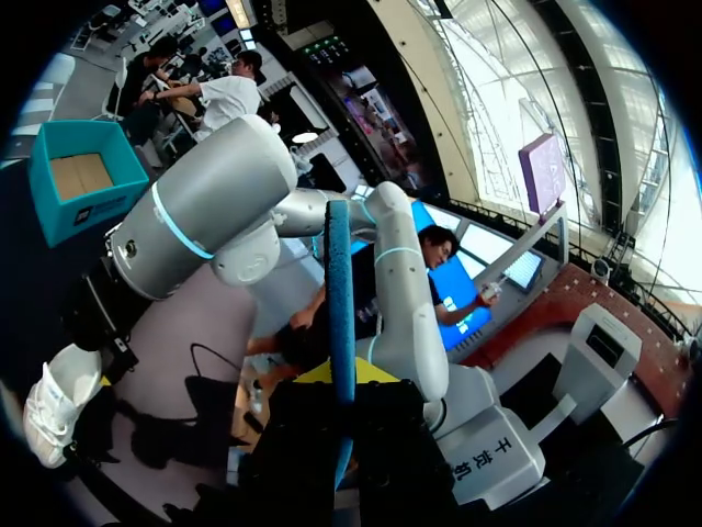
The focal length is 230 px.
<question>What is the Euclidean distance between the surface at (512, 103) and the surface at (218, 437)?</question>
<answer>about 5.05 metres</answer>
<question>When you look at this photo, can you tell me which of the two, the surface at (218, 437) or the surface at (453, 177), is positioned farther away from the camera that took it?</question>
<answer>the surface at (453, 177)</answer>
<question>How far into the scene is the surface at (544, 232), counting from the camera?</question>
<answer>about 1.57 metres</answer>
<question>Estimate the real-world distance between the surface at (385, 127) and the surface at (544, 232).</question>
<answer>about 5.79 metres</answer>
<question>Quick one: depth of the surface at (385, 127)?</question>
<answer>about 5.87 metres</answer>
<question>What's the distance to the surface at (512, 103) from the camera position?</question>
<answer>about 2.50 metres</answer>
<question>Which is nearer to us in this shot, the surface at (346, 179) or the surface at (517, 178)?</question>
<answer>the surface at (517, 178)</answer>
